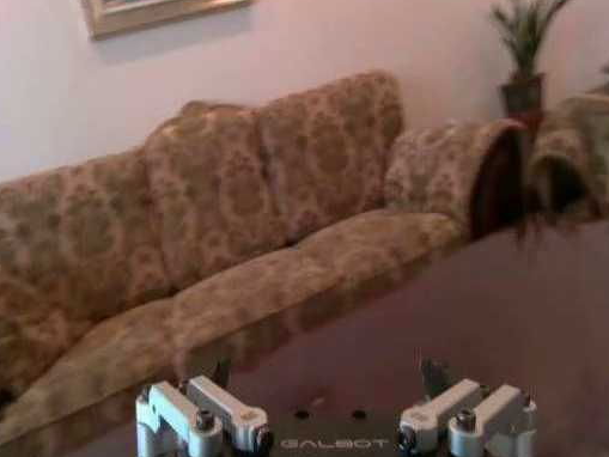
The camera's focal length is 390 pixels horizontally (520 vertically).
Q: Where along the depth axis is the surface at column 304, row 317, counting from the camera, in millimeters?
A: Maybe 1214 mm.
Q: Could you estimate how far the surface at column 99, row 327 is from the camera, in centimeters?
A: Its depth is about 146.7 cm.
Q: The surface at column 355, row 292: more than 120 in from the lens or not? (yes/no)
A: No.
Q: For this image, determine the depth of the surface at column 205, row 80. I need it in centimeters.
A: It's roughly 198.4 cm from the lens.
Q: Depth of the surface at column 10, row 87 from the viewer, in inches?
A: It's roughly 67.8 in from the lens.
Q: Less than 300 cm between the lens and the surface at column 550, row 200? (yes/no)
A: Yes.
